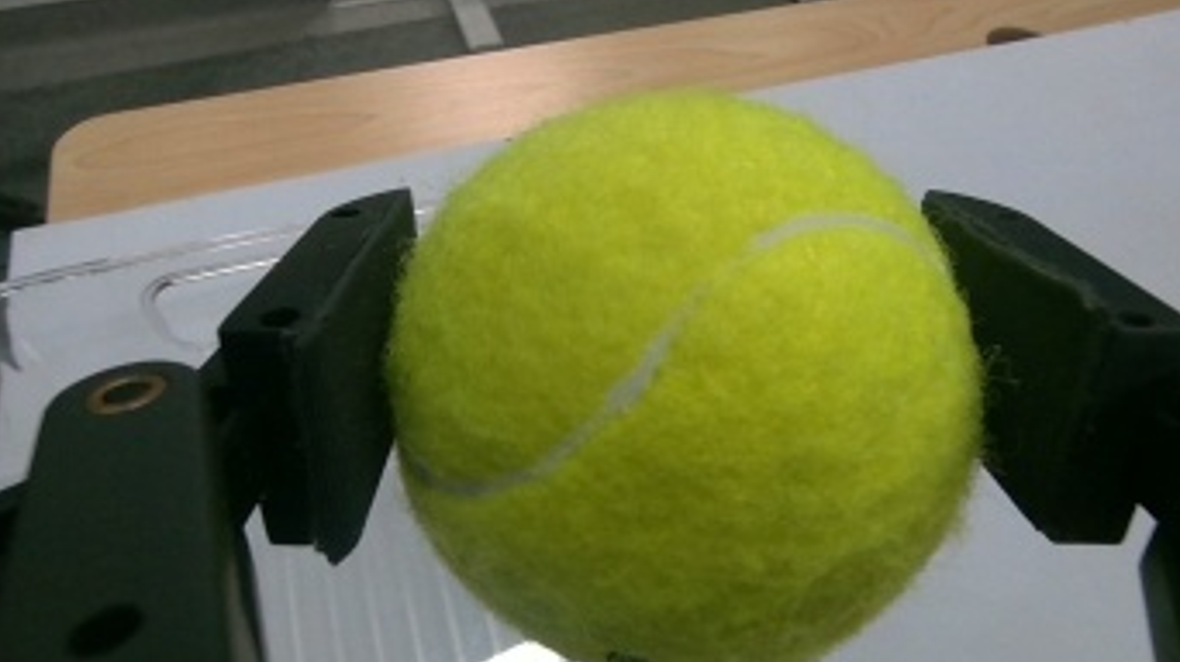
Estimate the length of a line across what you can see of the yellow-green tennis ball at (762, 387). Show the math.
Real size ≈ 6.6 cm
Edges: (395, 387), (978, 387)
Size in pixels = 978 − 395 = 583 px
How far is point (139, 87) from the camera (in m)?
1.418
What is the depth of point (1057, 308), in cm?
8.2
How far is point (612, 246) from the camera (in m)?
0.073
